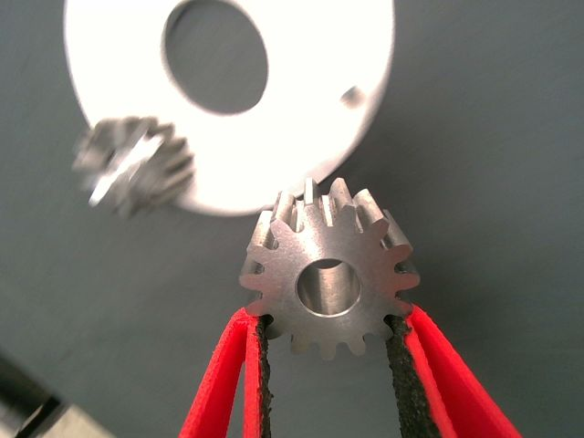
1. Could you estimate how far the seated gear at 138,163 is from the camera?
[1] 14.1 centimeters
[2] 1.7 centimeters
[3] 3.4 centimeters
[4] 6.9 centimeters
1
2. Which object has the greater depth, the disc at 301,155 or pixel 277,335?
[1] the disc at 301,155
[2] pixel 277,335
1
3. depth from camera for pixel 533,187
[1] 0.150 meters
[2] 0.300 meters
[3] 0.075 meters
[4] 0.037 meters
1
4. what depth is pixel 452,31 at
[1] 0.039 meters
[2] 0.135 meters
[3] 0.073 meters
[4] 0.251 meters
2
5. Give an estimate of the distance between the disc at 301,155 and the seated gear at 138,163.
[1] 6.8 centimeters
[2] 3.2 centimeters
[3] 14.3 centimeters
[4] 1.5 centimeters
1
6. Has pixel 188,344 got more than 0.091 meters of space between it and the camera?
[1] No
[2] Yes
2
